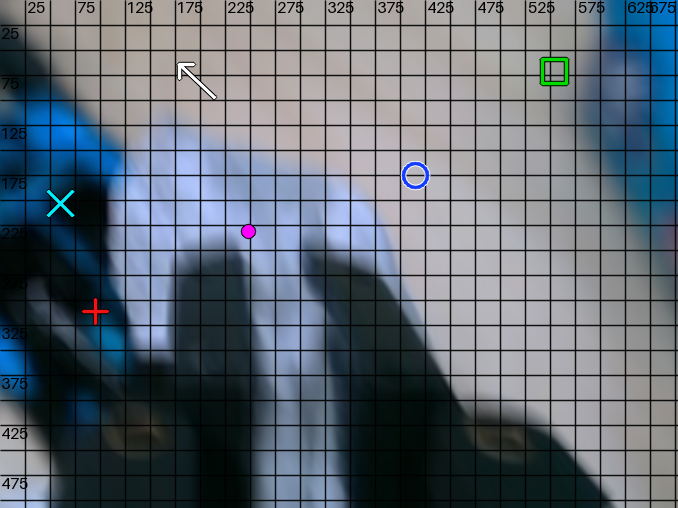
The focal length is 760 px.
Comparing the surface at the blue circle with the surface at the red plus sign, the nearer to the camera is the surface at the red plus sign.
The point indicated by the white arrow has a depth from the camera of twenty-five centimetres.
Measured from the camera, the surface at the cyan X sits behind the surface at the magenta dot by eight centimetres.
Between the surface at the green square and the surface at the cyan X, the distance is fifteen centimetres.
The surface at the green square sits twenty-four centimetres from the camera.
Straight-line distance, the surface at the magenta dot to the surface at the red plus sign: eight centimetres.
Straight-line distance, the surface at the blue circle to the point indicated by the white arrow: nine centimetres.
